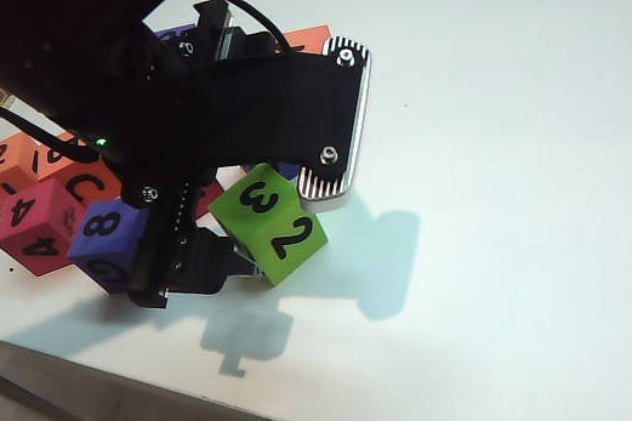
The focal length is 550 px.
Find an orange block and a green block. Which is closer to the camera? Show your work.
Orange block: at (6, 169), depth ~ 49.0 cm
Green block: at (260, 211), depth ~ 33.7 cm
Compare the depths: 33.7 < 49.0
Answer: green block
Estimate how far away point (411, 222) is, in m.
0.359
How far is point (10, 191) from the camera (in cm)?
50.8
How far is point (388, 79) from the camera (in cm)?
44.4
